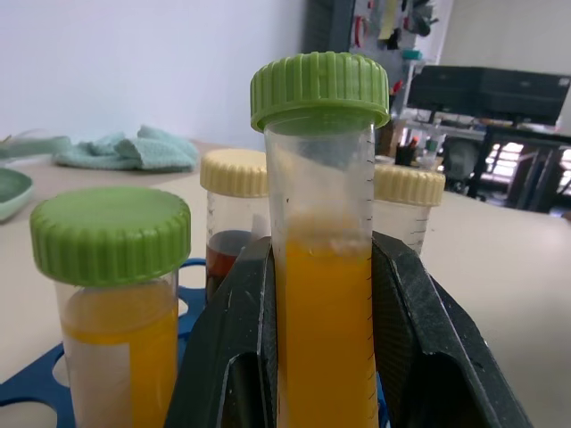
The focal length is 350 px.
The distance from the camera to pixel (349, 317) is 7.8 cm.
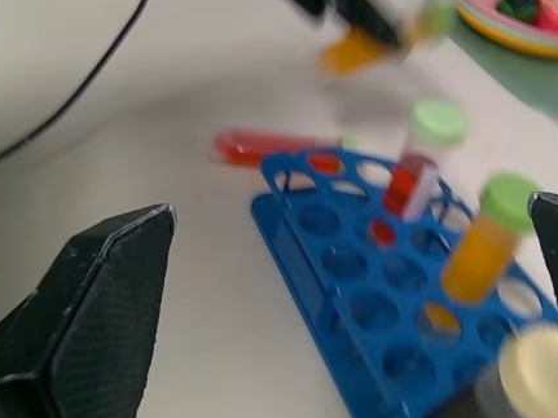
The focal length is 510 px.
The distance from the camera to pixel (413, 289) is 29.5 cm.
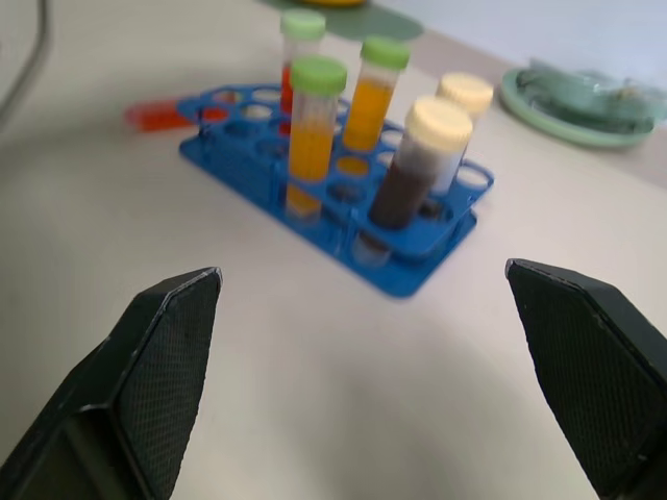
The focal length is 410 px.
The distance from the camera to pixel (393, 77) is 29.9 cm.
